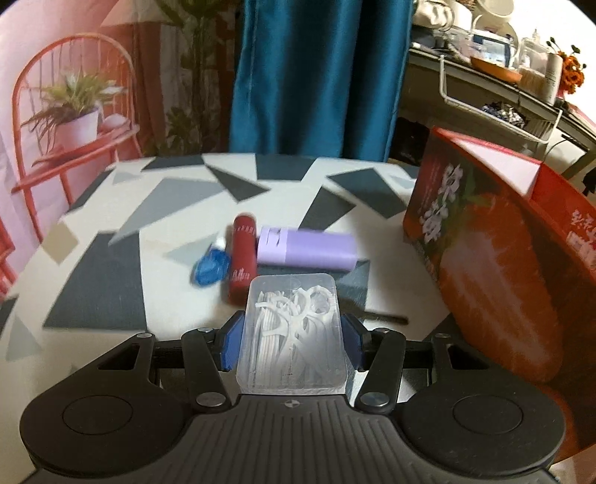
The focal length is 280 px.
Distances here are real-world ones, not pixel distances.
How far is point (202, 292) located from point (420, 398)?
188mm

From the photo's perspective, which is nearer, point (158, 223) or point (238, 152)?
point (158, 223)

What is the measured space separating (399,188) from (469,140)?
16.0 cm

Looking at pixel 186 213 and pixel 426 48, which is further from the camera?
pixel 426 48

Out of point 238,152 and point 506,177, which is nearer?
point 506,177

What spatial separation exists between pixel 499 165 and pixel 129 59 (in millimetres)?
908

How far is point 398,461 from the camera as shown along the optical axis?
3.9 cm

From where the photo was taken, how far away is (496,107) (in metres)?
0.51

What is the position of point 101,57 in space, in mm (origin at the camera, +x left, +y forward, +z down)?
(519, 479, -526)

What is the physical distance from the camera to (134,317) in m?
0.19

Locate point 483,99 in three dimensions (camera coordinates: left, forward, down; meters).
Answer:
(-0.511, 0.531, -0.408)

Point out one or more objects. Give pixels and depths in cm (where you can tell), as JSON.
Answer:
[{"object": "cluttered shelf", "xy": [522, 86]}, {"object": "blue curtain", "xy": [317, 75], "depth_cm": 36.8}, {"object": "red tube", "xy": [243, 257], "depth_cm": 21.9}, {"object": "red cardboard box", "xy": [503, 268], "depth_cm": 15.1}, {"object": "potted plant", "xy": [75, 115], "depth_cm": 50.0}, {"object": "lilac case", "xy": [307, 248], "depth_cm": 23.4}]

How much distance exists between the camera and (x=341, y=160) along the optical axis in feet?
1.50

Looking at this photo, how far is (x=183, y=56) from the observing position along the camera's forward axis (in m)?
0.72

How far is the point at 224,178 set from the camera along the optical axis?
0.36 meters

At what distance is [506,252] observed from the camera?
0.488 feet

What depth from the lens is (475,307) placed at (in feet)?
0.59

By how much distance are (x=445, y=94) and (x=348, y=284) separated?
1.965ft
